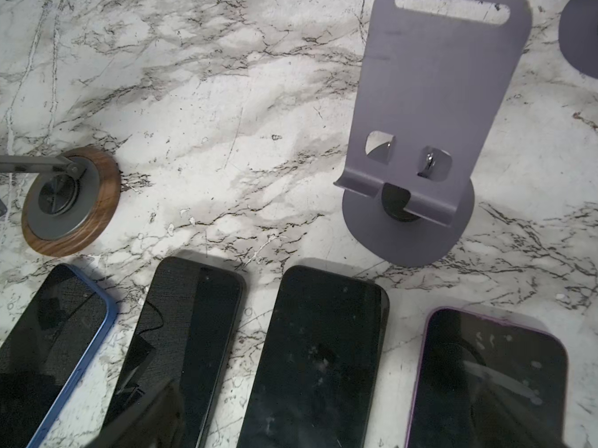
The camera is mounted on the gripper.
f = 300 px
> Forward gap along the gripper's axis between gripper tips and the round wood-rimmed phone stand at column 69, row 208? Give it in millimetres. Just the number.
167
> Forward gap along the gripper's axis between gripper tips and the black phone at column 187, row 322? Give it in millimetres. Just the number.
95
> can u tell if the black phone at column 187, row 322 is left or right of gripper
left
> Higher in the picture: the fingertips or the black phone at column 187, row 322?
the black phone at column 187, row 322
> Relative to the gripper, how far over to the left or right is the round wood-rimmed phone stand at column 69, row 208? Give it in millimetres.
left 220
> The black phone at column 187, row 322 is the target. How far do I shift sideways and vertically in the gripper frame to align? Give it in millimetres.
left 99, down 56
